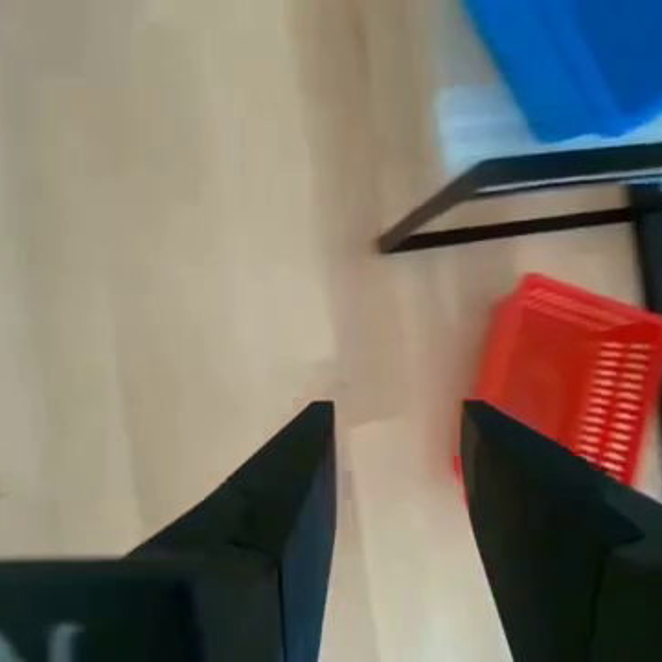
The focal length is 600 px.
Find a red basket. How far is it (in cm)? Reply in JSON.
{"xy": [578, 348], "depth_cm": 44.5}
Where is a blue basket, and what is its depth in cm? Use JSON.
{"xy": [585, 74], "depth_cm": 23.6}
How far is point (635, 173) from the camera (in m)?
0.278
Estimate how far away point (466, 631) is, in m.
0.422
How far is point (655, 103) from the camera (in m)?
0.232
